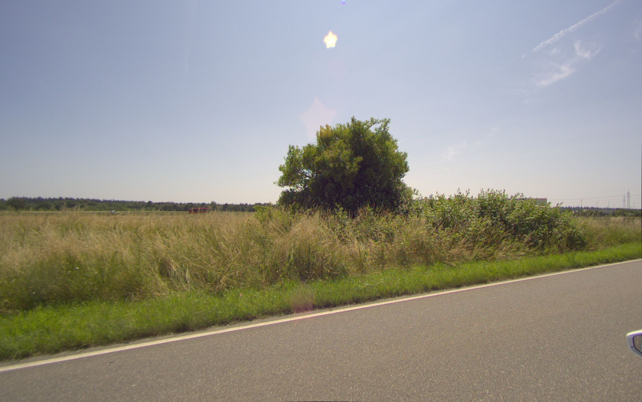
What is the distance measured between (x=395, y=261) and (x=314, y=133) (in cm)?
971

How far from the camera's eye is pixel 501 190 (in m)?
14.7

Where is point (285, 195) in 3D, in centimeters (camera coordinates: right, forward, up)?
(-181, 1563, 35)

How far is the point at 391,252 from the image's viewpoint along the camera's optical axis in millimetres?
9335

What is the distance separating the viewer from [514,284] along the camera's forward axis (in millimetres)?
7014

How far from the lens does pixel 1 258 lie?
203 inches

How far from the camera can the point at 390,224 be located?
11.0 meters

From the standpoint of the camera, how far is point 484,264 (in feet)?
26.9

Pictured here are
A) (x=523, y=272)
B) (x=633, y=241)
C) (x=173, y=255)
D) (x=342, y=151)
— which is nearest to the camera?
(x=173, y=255)

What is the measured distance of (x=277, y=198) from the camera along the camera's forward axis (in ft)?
52.2

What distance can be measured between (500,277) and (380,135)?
929 cm

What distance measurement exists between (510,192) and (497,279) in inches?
339

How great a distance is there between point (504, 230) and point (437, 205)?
8.42 feet

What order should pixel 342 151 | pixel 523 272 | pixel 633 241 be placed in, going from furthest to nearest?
1. pixel 633 241
2. pixel 342 151
3. pixel 523 272

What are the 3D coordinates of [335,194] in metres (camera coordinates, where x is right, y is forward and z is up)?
(0.53, 14.42, 0.36)

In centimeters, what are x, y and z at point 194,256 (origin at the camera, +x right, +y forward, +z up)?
(-287, 732, -114)

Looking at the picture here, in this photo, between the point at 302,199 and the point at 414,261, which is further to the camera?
the point at 302,199

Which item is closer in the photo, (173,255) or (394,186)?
(173,255)

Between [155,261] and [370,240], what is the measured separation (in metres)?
5.46

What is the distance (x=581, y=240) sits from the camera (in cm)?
1423

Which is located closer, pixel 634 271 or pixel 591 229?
pixel 634 271

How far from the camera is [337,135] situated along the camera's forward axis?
16.3 meters

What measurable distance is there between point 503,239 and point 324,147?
791 cm
